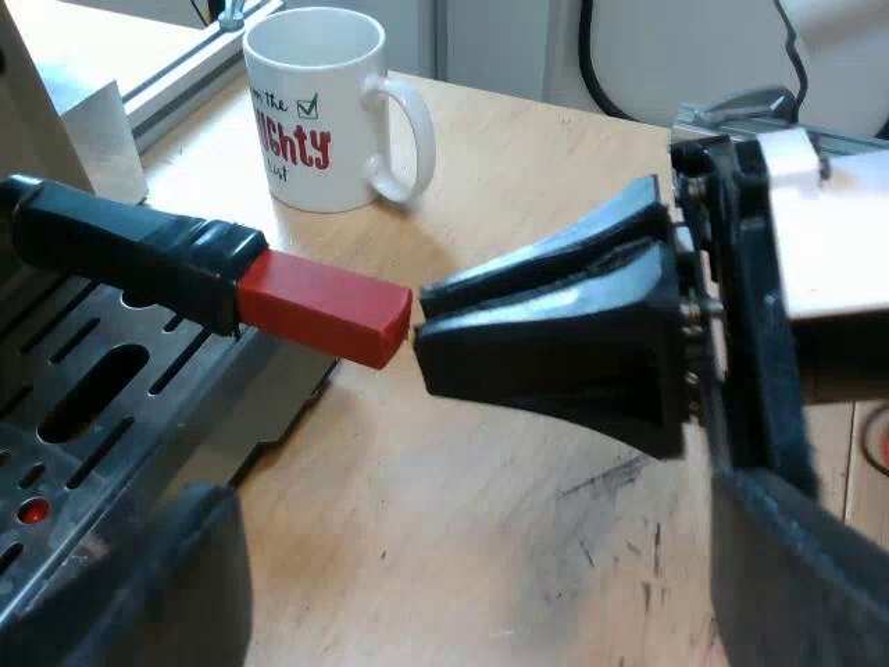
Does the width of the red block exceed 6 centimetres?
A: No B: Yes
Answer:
A
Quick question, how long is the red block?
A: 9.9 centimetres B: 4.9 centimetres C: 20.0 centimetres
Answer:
B
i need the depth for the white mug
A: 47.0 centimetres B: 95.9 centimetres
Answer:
A
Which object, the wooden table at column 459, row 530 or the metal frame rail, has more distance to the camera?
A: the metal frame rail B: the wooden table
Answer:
A
